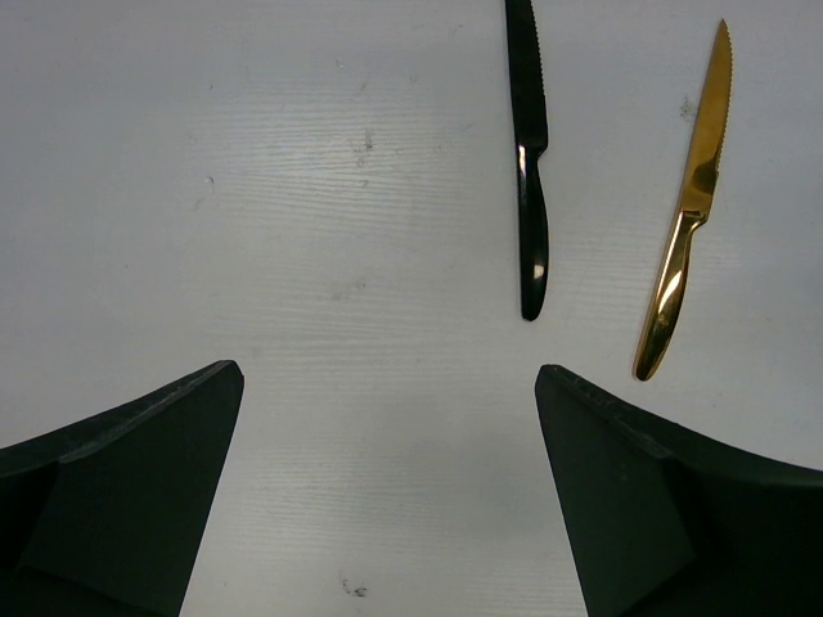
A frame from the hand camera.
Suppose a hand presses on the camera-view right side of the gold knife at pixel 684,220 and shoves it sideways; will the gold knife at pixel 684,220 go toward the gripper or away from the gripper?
Toward the gripper
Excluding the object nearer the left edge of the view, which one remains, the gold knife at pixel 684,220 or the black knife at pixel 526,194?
The gold knife
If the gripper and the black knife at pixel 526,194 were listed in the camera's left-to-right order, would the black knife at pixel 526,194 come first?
No
